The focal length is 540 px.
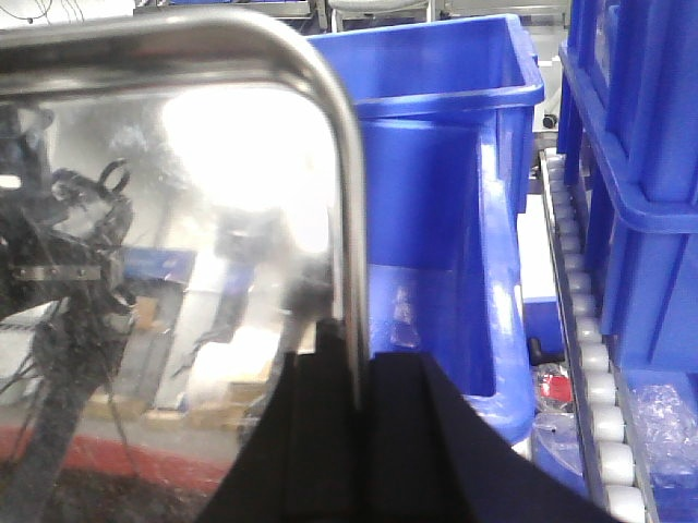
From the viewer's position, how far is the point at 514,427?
0.782 ft

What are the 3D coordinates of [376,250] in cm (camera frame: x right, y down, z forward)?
(3.5, 0.6, 64.2)

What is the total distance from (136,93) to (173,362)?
0.286 ft

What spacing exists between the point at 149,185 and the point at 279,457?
0.11 metres

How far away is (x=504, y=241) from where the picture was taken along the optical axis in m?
0.37

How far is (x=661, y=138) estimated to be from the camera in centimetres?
36.0

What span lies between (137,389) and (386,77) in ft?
2.32

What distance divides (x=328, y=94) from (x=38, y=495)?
19.8 cm

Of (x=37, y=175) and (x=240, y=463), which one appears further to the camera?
(x=37, y=175)

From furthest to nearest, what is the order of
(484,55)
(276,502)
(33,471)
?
(484,55) > (33,471) > (276,502)

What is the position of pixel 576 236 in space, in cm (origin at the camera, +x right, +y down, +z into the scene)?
(26.8, -0.9, 63.5)

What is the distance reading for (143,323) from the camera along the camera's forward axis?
0.18 meters

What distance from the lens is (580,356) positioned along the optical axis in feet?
1.64

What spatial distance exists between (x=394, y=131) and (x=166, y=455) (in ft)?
1.30

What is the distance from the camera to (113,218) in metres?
0.17

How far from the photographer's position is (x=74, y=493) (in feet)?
0.69

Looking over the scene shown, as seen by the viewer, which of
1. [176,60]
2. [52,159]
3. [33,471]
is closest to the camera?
[176,60]

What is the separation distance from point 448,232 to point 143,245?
0.46 meters

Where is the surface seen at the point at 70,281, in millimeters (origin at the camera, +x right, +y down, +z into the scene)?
(-94, 12, 185)

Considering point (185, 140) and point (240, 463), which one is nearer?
point (240, 463)

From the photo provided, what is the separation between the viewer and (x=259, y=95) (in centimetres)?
14.6

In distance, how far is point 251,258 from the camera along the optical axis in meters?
0.16
